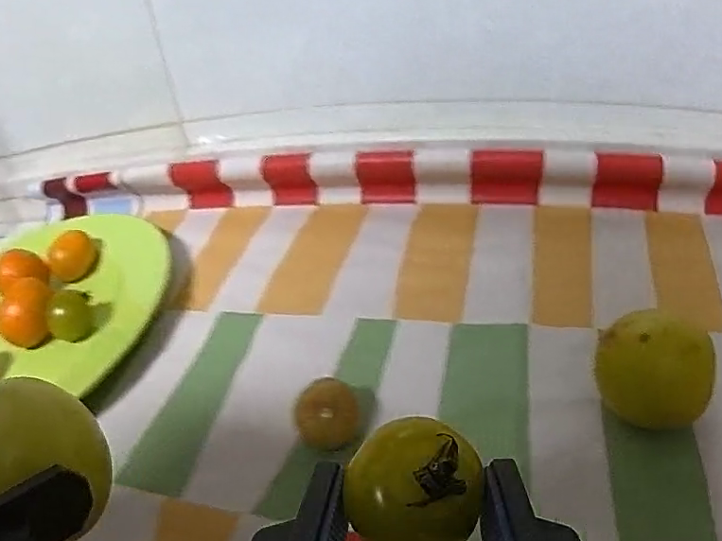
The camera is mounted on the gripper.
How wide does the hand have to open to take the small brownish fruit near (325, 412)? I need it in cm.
2.6 cm
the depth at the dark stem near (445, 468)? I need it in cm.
10.7 cm
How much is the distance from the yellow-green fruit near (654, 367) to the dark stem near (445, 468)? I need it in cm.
12.1 cm
